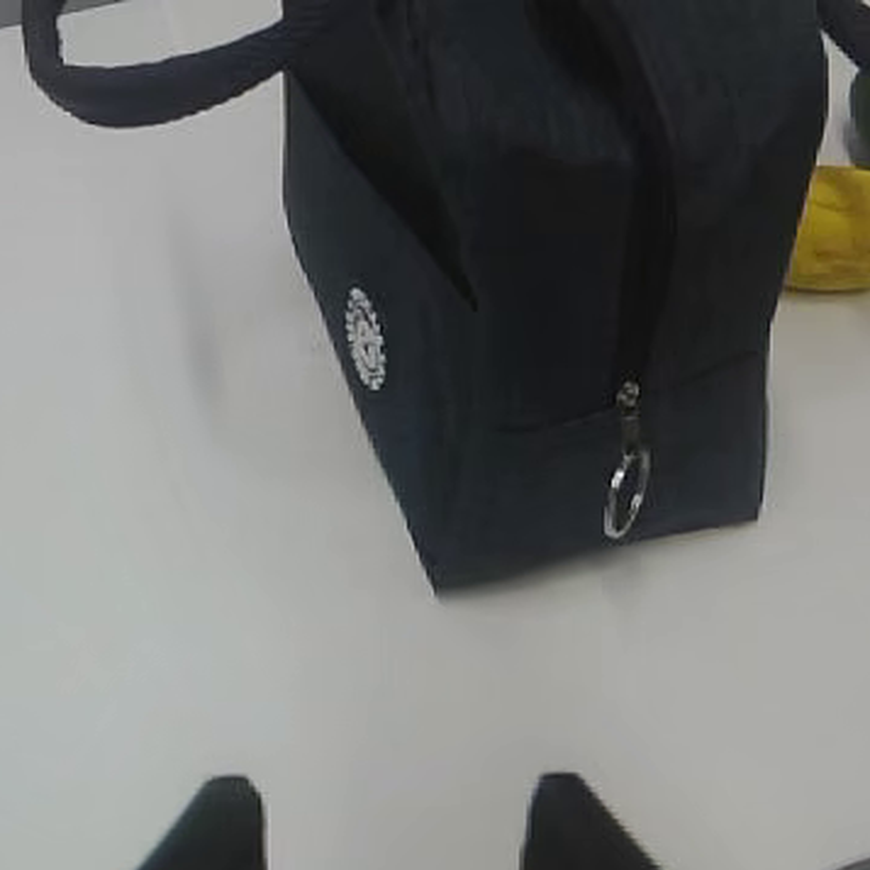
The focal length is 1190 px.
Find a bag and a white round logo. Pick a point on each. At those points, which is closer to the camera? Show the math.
Bag: pixel (544, 193), depth ~ 29.7 cm
White round logo: pixel (364, 339), depth ~ 41.0 cm
Comparison: 29.7 < 41.0
Closer to the camera: bag
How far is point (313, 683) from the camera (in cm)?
39.9
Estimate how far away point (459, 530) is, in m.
0.380
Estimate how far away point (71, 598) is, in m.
0.431
